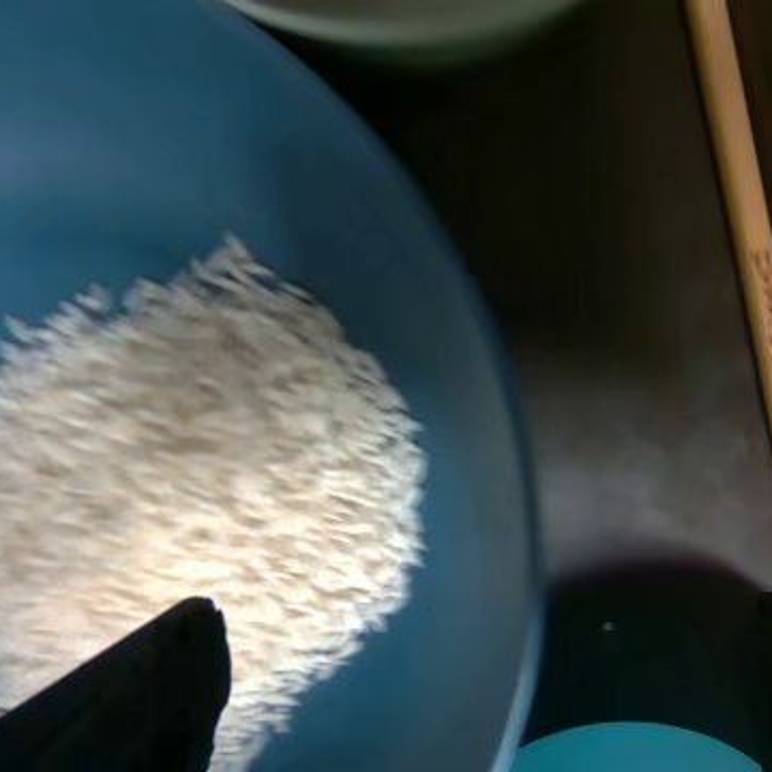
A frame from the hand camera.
Operator: What move in the plane normal to the approach direction makes the tool tip face the light blue bowl seen at (37,142) head-on in m? Count right and up as positive.
Robot: [-0.087, 0.055]
Operator: Required end-effector translation to the brown serving tray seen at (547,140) in m? Positive means right and up and forward.
Robot: [0.017, 0.054, 0.088]
Operator: how much further forward from the gripper tips to the rice seen at (172,459)
Give it in m.
Robot: 0.055
Operator: How far to go forward till I'm level with the light blue bowl seen at (37,142) in m?
Robot: 0.075
